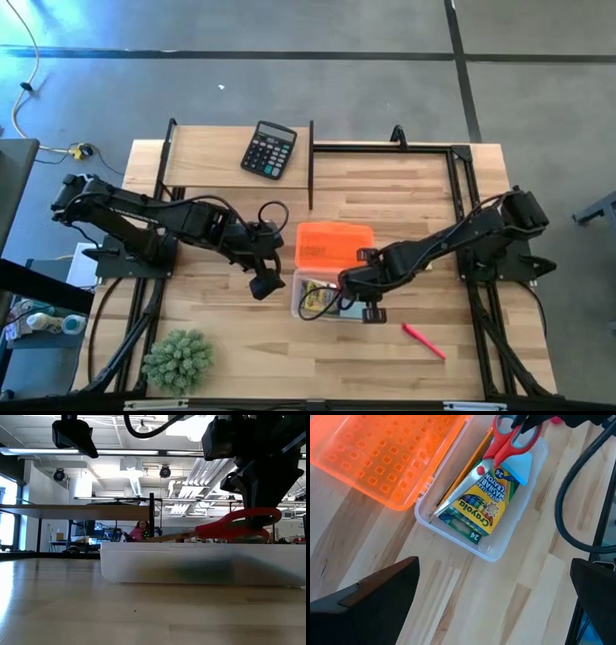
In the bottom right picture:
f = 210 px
The yellow-green crayon pack seen at (479, 501) sits 186 millimeters from the gripper's fingertips.
